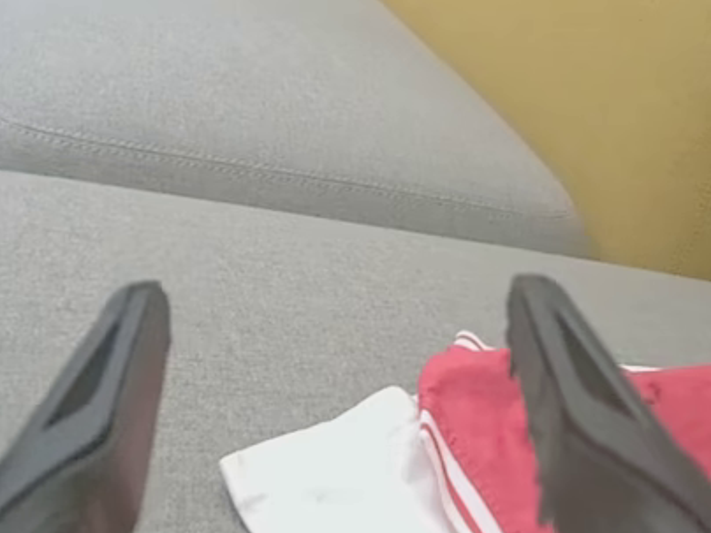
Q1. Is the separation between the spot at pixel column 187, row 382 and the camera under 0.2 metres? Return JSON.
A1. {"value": false}

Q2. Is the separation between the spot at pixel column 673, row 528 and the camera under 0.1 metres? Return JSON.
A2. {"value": true}

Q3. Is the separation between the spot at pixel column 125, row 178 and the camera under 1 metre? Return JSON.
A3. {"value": true}

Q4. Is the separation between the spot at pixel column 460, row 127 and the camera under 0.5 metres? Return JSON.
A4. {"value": false}

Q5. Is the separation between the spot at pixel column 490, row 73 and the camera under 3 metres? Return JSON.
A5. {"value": true}

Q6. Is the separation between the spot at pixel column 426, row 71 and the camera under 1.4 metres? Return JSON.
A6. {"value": true}

